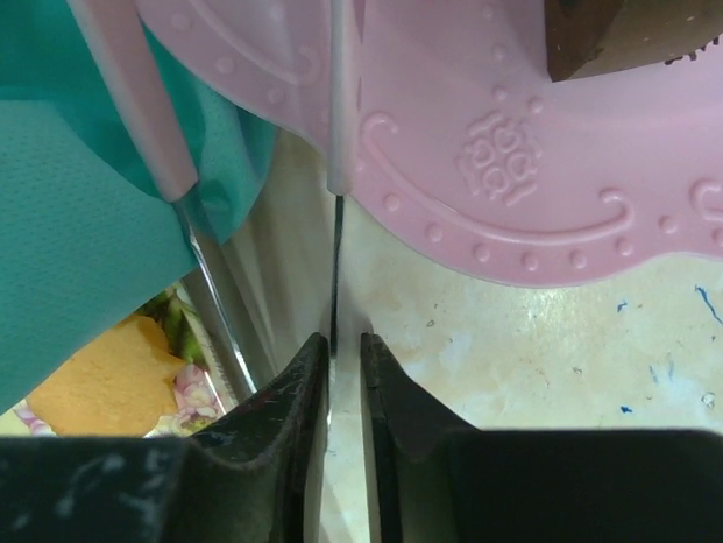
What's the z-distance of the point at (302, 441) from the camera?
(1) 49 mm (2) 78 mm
2
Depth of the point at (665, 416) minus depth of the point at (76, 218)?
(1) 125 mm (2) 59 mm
2
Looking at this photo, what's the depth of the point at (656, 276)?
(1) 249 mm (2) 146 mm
2
